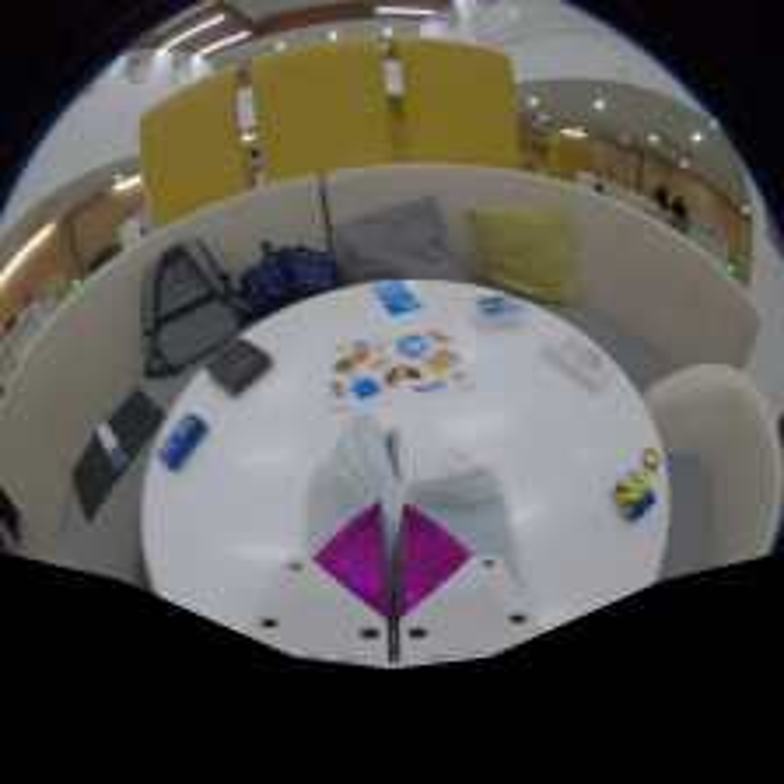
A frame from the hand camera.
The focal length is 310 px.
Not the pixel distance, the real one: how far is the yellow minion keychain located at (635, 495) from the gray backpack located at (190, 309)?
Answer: 1276 millimeters.
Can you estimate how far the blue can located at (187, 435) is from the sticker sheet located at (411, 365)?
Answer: 372 millimeters.
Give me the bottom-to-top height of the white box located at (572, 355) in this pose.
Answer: 22 millimeters.
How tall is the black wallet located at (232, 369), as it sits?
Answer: 25 millimeters.
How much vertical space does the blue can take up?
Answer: 23 millimeters.
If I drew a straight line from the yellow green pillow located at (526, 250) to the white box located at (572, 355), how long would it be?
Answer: 735 millimeters.
